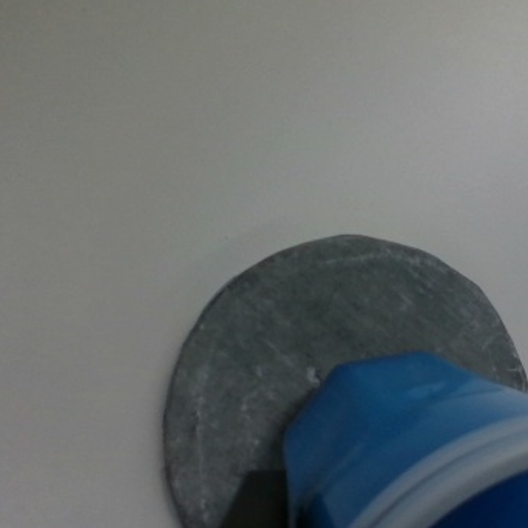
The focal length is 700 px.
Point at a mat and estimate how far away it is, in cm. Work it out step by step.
Position in the image: (301, 343)
Endpoints: (163, 470), (468, 281)
Size in pixels = √((468 - 163)² + (470 - 281)²) = 359 px
True size ≈ 8.8 cm
Depth = focal length × true size / size in pixels = 700 × 8.8 / 359 = 17.2 cm
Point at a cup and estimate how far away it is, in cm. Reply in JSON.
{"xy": [502, 450], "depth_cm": 16.2}
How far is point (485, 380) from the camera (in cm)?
17.6
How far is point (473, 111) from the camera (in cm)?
18.1
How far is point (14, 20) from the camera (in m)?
0.169
